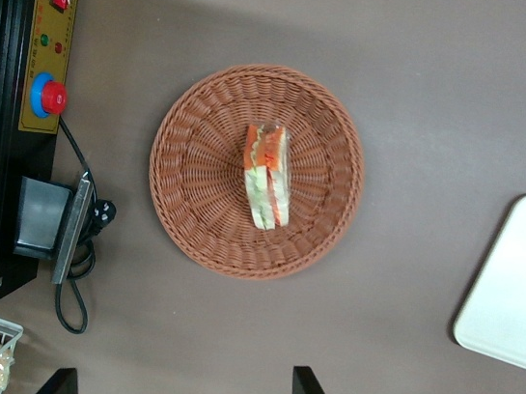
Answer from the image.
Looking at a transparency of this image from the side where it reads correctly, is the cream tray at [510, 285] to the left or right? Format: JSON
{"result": "right"}

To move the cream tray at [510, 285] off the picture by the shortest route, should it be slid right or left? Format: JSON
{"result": "right"}

